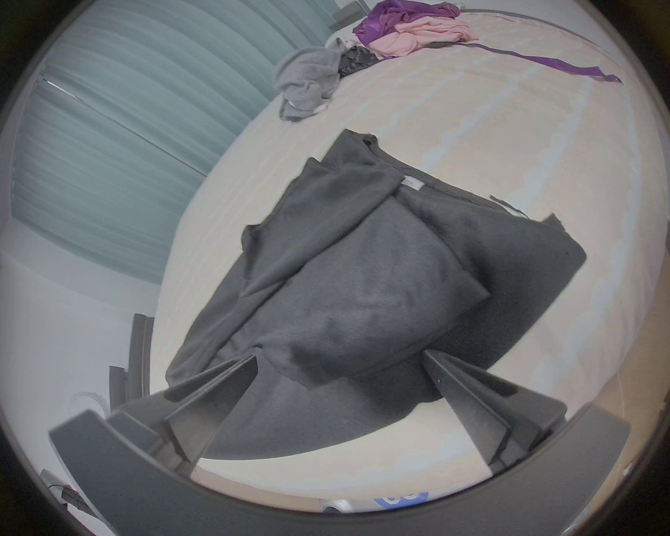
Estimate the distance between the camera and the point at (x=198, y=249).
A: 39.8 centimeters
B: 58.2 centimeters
A
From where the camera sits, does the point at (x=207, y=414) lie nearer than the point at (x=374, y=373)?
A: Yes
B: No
A
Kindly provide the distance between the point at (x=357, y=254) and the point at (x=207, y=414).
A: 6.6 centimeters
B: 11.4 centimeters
B
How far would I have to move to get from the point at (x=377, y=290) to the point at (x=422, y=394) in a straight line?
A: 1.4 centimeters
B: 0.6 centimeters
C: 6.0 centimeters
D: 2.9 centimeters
C
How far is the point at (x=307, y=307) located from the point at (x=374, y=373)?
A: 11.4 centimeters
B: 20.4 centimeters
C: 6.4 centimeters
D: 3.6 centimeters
C
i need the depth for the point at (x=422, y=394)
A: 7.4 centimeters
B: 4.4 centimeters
A
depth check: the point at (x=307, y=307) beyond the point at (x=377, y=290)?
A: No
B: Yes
B
